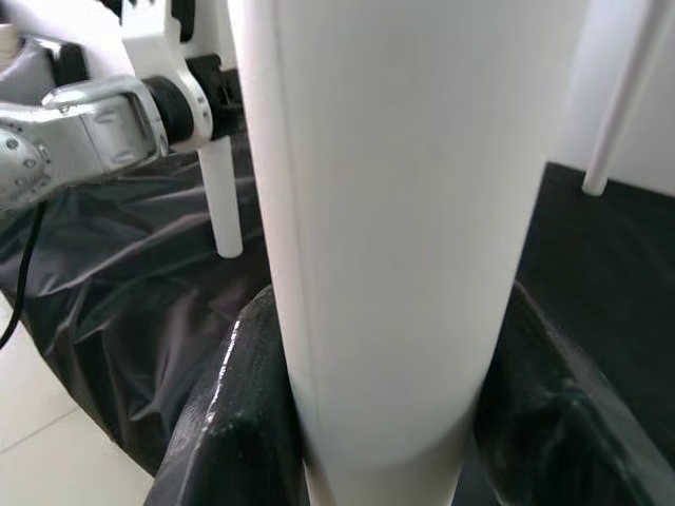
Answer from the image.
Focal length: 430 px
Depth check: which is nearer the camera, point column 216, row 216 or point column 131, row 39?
point column 131, row 39
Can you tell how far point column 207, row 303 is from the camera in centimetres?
approximately 35.0 centimetres
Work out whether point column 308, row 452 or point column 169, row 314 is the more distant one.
point column 169, row 314
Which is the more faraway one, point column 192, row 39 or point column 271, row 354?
point column 192, row 39
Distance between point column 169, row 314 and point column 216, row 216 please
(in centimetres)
approximately 10.7 centimetres
